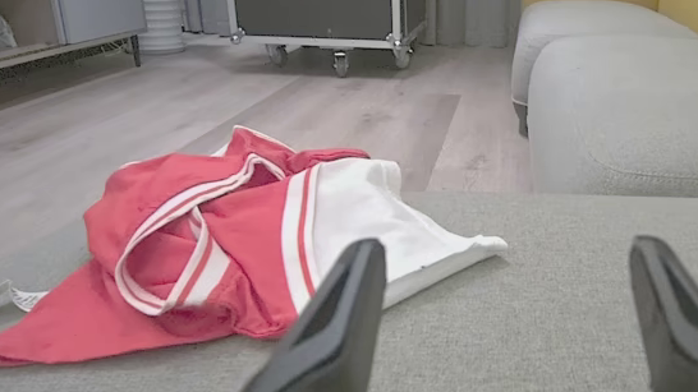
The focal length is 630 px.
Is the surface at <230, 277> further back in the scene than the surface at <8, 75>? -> no
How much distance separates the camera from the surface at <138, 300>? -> The photo places the surface at <138, 300> at a depth of 0.34m.
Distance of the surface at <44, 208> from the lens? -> Seen from the camera, the surface at <44, 208> lies at a depth of 1.57m.
